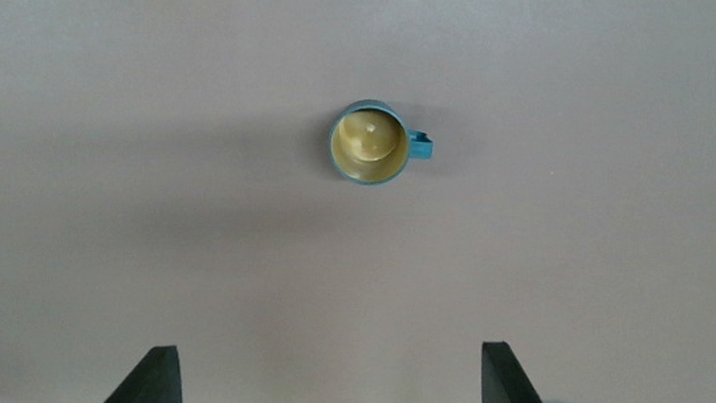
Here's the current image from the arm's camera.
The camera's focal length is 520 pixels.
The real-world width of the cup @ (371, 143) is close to 4in.
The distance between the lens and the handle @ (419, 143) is 22in.
